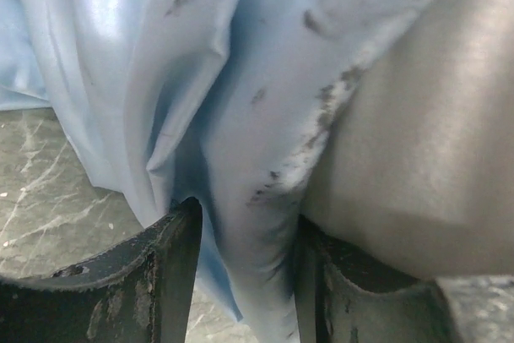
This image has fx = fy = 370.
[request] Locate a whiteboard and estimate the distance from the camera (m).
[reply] not in frame
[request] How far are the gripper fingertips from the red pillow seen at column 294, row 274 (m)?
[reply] not in frame
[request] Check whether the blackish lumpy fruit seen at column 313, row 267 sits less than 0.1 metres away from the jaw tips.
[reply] blackish lumpy fruit not found
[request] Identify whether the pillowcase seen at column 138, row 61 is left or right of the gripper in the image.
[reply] left
